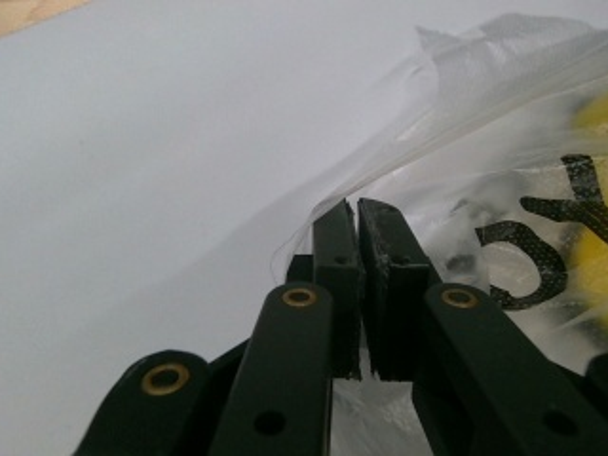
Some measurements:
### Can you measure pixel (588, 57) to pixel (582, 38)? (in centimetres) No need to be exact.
About 1 centimetre.

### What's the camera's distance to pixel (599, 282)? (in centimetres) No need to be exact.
About 10 centimetres.

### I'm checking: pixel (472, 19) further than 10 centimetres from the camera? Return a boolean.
True

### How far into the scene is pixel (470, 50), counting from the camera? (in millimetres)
About 148 millimetres.

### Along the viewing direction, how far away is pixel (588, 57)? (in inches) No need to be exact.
About 6 inches.

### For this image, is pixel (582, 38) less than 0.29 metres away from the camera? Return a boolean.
True

